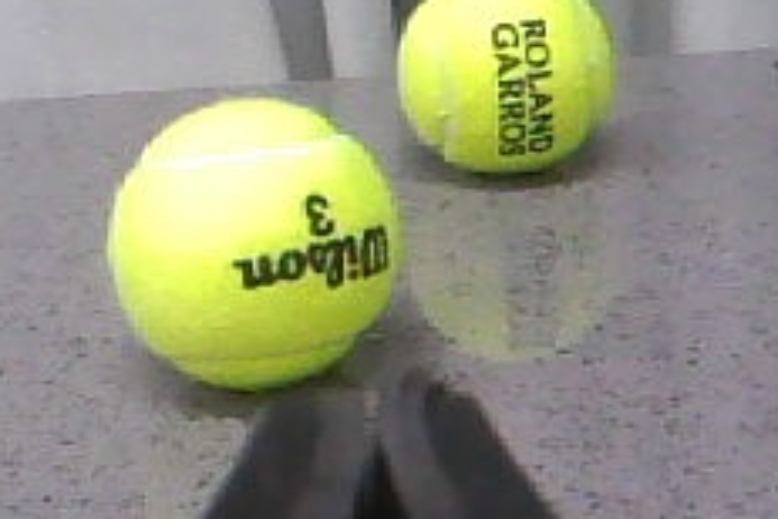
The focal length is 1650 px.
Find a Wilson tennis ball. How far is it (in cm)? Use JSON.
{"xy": [254, 220], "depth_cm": 36.1}
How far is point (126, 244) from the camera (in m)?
0.375
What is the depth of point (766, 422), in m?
0.360
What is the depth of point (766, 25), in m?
0.663
